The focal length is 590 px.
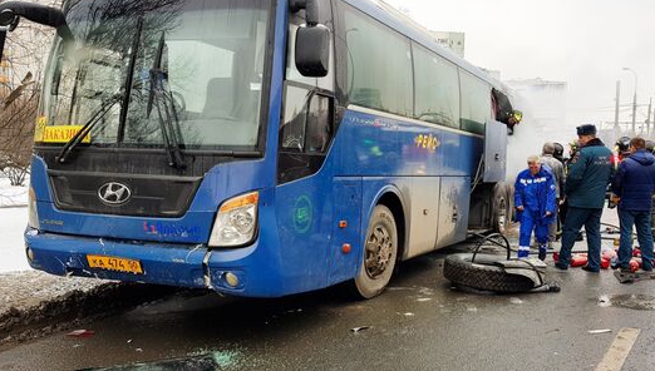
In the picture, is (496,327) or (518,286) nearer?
(496,327)

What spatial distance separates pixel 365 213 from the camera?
582 cm

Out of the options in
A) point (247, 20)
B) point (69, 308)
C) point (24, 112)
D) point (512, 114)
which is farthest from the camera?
point (512, 114)

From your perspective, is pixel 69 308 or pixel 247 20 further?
pixel 69 308

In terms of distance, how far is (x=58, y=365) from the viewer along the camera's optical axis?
14.7ft

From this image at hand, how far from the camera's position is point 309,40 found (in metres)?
4.40

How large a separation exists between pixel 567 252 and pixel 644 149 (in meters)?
1.87

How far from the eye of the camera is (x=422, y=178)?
23.6 ft

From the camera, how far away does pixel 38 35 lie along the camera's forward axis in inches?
451

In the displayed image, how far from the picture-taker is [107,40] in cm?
507

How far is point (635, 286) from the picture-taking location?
23.2ft

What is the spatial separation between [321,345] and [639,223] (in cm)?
533

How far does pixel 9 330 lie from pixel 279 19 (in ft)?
11.4

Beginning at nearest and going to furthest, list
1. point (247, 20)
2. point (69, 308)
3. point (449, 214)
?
point (247, 20) < point (69, 308) < point (449, 214)

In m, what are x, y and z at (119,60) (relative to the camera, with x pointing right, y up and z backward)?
(-1.71, 1.03, -4.93)

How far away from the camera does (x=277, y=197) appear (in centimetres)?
454

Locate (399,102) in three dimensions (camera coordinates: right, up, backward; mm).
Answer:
(822, 950, -6662)

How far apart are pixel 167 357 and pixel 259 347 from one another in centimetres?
72

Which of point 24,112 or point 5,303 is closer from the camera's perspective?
point 5,303

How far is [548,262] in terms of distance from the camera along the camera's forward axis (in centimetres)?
885

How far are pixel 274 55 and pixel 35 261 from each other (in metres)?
2.66

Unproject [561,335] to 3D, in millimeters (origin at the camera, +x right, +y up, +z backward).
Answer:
(2072, -1327, -5155)

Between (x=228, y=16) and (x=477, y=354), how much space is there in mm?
3356
